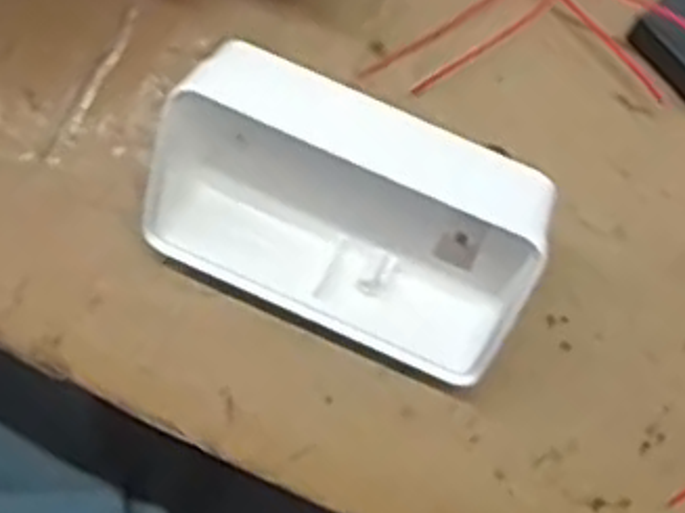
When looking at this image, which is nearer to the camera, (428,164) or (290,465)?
(428,164)

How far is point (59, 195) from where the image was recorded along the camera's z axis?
30.6 cm

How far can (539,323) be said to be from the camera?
30.2 centimetres

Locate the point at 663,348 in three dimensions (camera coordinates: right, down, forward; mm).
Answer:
(82, 23, 300)

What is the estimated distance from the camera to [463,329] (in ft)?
0.946

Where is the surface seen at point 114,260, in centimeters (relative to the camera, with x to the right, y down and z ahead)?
(-5.8, 0.1, 30.5)

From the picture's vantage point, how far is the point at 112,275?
30.5 cm

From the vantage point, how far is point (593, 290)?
0.302m

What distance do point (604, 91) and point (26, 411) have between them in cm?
31.4

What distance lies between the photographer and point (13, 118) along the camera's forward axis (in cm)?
30.8

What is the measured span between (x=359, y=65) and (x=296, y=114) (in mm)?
57

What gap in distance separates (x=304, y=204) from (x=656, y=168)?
0.302 ft

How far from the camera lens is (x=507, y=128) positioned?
307 mm

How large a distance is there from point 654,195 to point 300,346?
0.326 ft

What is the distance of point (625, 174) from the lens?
0.304m

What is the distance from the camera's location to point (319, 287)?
290mm

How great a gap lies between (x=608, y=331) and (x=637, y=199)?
3.5 cm

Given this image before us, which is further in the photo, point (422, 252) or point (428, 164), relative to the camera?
point (422, 252)

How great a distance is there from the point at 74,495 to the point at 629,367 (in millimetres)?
293

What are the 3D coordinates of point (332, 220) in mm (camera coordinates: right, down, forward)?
(-2, -9, 300)
